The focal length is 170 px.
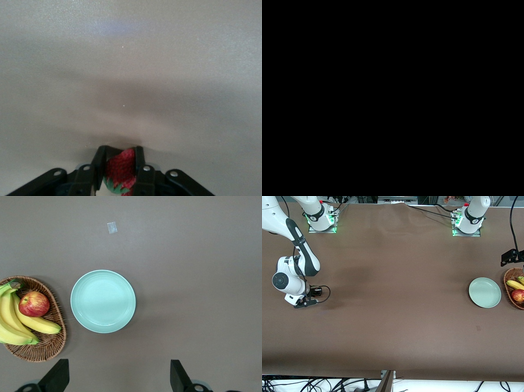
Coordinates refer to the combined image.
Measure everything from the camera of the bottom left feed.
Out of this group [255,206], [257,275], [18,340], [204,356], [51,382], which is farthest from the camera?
[204,356]

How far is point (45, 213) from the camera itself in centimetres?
49.7

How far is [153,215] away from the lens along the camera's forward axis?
1.643 feet

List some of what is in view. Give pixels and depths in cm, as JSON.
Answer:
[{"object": "small pale scrap", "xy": [112, 227], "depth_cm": 50.6}, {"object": "basket", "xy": [51, 344], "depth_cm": 55.4}]

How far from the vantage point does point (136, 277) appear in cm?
53.3

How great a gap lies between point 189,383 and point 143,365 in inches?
20.09

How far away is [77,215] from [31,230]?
14.4 centimetres

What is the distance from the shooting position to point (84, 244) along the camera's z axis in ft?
1.683

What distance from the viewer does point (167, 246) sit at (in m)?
0.517

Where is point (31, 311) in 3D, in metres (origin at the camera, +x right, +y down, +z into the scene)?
(-0.273, 0.048, 0.469)

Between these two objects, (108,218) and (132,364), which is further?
(132,364)

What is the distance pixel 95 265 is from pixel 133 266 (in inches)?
4.51

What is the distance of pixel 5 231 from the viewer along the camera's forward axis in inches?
19.84

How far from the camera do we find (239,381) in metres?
0.597

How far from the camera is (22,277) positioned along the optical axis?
0.489 metres

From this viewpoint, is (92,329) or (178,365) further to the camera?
(92,329)

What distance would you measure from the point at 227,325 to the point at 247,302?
0.325 ft

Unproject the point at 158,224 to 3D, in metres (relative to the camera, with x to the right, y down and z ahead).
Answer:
(0.080, -0.204, 0.505)
